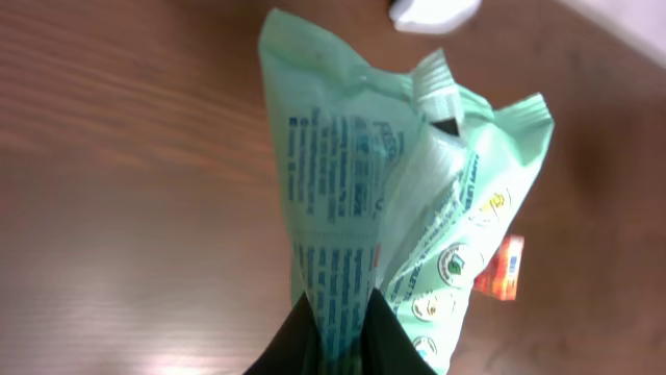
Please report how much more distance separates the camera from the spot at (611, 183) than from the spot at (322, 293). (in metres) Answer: Approximately 0.516 m
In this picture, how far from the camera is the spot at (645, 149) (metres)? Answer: Approximately 0.635 m
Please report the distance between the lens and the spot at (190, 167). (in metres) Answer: Approximately 0.297 m
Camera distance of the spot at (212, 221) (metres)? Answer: Approximately 0.306 m
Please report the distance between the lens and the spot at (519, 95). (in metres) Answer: Approximately 0.477 m
